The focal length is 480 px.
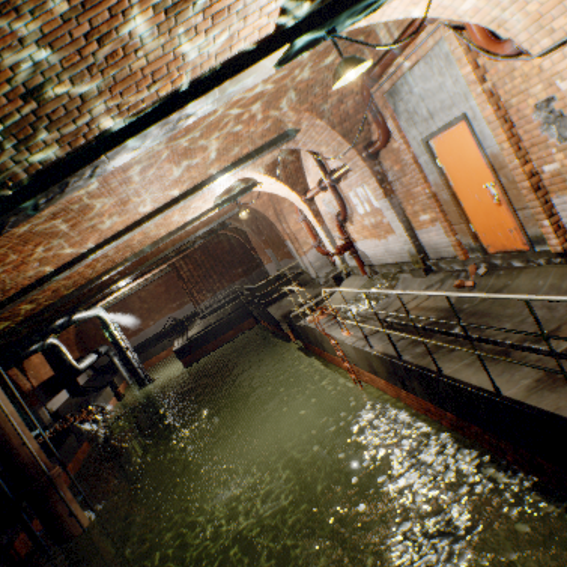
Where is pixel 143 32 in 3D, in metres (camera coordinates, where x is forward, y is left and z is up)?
(3.73, 1.08, 1.89)

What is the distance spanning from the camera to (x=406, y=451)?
11358mm

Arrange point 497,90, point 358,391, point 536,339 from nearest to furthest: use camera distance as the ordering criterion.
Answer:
point 536,339 < point 497,90 < point 358,391

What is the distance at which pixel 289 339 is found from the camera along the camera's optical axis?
19373 mm

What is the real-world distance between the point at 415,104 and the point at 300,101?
1916 mm

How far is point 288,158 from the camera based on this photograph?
1411 centimetres

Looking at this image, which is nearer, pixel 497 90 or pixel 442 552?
pixel 497 90

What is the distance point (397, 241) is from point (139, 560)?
13974 millimetres

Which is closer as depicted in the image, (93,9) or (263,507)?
(93,9)

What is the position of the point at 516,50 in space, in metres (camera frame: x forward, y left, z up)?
(5.94, -2.48, 2.51)

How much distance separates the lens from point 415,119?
839cm

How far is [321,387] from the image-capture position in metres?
19.1

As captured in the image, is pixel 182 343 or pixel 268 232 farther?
pixel 182 343

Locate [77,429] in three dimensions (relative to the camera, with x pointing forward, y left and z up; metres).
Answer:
(19.25, 8.88, -6.29)

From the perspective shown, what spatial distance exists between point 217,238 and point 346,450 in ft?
55.2

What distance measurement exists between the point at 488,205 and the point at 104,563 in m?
11.8

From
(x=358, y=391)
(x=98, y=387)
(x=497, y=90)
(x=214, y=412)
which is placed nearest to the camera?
(x=497, y=90)

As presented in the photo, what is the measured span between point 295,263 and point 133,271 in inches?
286

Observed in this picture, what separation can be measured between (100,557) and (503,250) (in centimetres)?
1144

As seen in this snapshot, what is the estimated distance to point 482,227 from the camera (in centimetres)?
840

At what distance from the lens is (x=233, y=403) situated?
89.2 ft

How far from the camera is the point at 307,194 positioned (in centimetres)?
1490

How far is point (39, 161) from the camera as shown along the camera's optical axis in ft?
13.9
